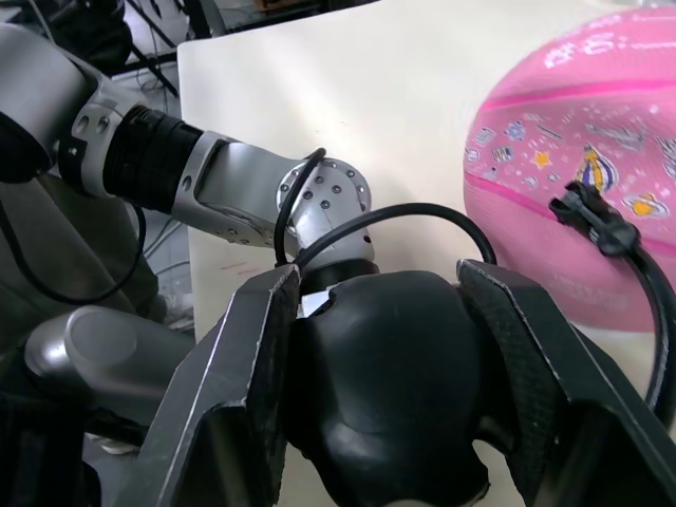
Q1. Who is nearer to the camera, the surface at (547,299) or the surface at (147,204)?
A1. The surface at (547,299).

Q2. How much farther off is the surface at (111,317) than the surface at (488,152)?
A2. That's about 0.163 metres.

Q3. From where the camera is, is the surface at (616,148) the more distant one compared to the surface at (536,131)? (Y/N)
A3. N

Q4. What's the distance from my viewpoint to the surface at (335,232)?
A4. 0.201 metres.

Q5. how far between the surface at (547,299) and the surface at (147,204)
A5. I'd say 0.240 metres.

